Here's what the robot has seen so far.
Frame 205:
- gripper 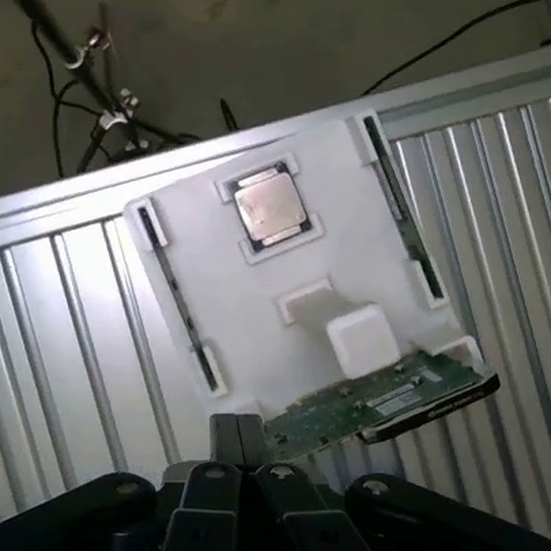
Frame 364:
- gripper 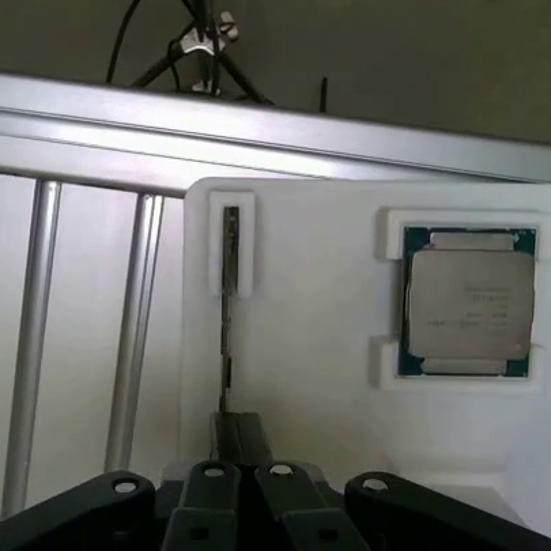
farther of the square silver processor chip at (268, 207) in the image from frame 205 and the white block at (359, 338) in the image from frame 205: The square silver processor chip.
